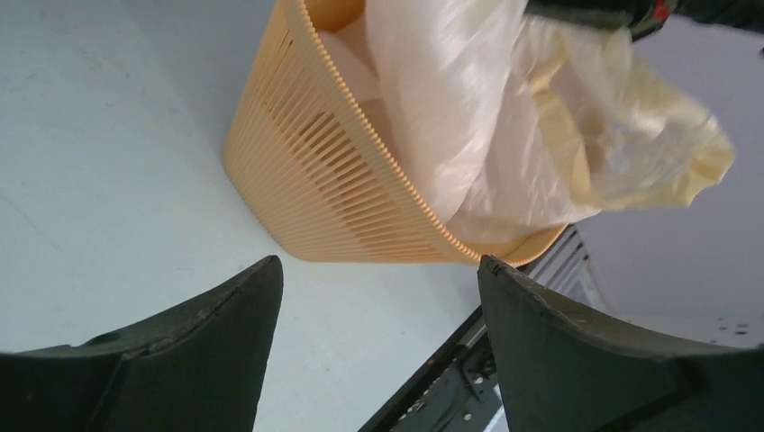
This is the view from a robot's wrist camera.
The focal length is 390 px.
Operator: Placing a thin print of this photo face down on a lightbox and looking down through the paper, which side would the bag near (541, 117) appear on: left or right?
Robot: left
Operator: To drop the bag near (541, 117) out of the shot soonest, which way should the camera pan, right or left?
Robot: left
